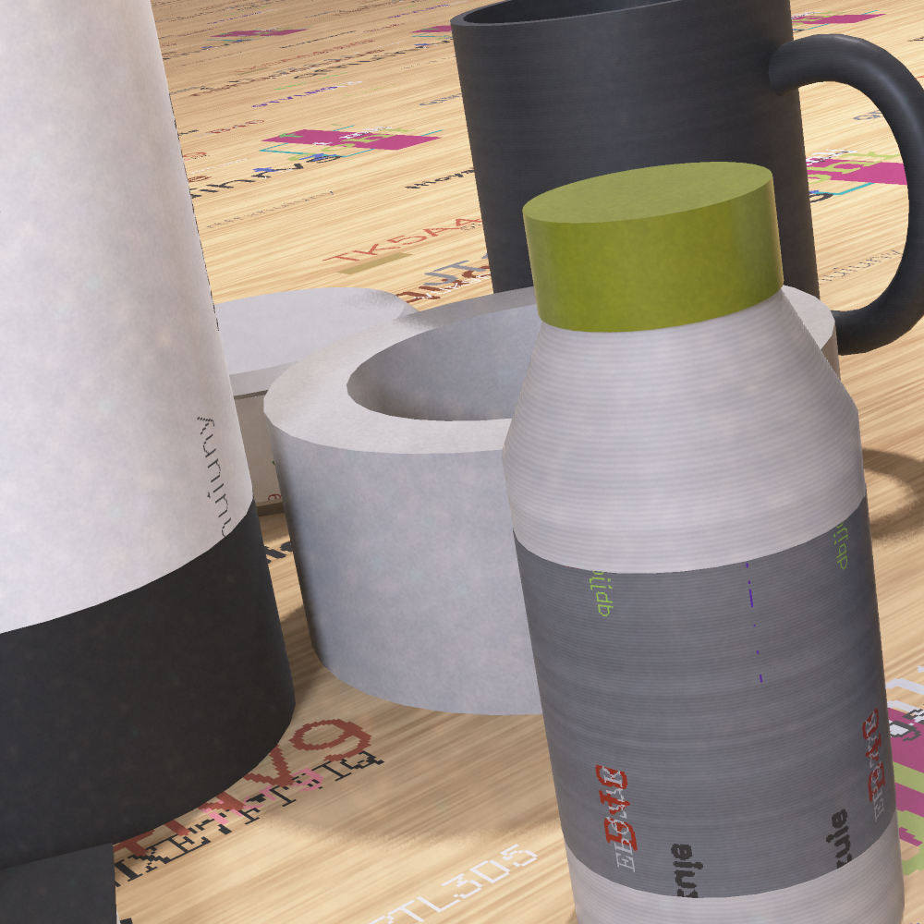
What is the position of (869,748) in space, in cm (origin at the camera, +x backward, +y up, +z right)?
(-23.1, -3.6, 5.1)

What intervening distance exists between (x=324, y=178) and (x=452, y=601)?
579mm

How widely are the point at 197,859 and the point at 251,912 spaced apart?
20 millimetres

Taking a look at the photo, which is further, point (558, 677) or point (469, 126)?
point (469, 126)

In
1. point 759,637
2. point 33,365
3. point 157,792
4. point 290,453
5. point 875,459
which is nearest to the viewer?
point 759,637

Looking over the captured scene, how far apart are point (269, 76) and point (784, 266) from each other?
95.9cm

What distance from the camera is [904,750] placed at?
0.285 metres

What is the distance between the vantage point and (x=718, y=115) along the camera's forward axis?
0.391m

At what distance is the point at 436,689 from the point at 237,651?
0.036m

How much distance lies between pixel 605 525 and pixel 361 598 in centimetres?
11.6

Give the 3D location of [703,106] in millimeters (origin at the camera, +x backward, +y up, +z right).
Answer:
(-390, 74, 51)

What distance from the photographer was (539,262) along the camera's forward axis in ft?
0.721

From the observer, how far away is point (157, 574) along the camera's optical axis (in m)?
0.293

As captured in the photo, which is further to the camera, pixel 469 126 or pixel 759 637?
pixel 469 126

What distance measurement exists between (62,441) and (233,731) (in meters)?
0.061

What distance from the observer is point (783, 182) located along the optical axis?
406mm

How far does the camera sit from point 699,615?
0.710 ft

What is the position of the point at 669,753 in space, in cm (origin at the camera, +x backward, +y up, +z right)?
(-22.3, -3.5, 2.5)

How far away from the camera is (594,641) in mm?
223

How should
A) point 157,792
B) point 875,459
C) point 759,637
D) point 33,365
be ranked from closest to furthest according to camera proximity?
point 759,637 < point 33,365 < point 157,792 < point 875,459

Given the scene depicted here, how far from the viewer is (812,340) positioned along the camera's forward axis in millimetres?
226

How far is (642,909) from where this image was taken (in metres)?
0.234
